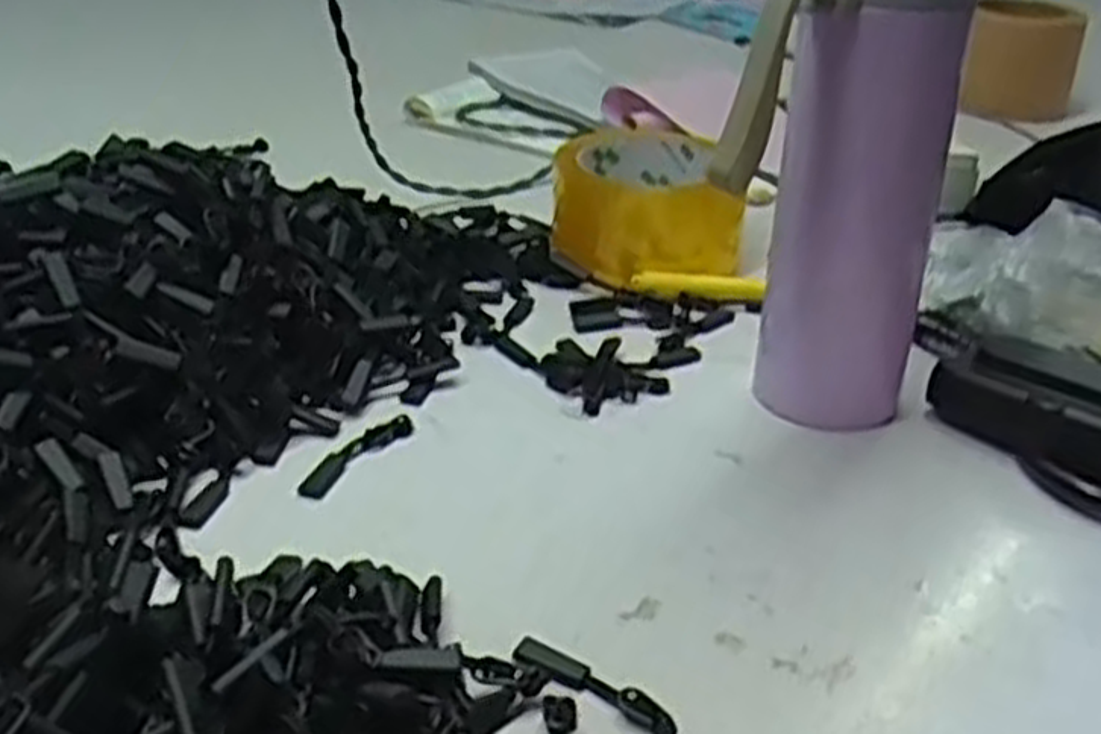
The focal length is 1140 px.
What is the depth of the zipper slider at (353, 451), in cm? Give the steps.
Edge pixels: (298, 495), (409, 416)
Physical size ≈ 5.3 cm
Size in the image = √((409 − 298)² + (495 − 416)²) = 136 px
Depth = focal length × physical size ÷ size in the image = 1140 × 5.3 ÷ 136 = 44.4 cm
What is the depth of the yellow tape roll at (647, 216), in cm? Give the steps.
Edge pixels: (553, 205), (746, 205)
Physical size ≈ 10.4 cm
Size in the image = 746 − 553 = 193 px
Depth = focal length × physical size ÷ size in the image = 1140 × 10.4 ÷ 193 = 61.4 cm
